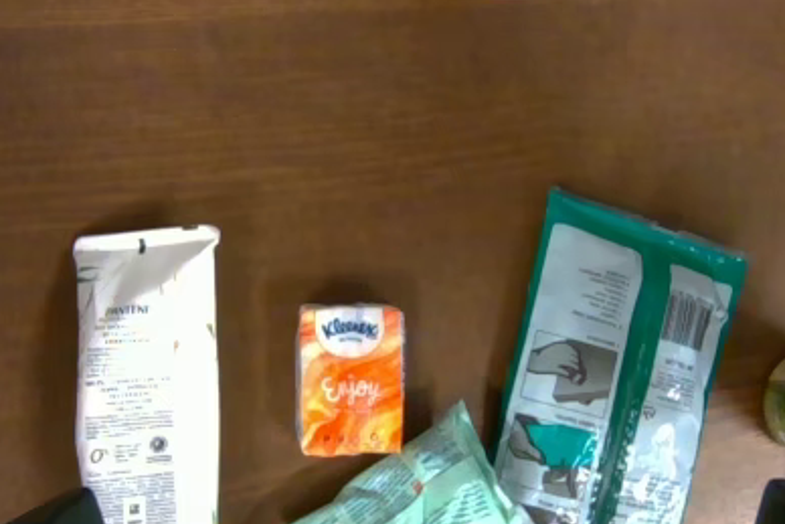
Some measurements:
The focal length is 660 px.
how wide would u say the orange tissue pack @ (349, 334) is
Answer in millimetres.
53
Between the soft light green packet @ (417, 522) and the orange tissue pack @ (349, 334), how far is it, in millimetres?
101
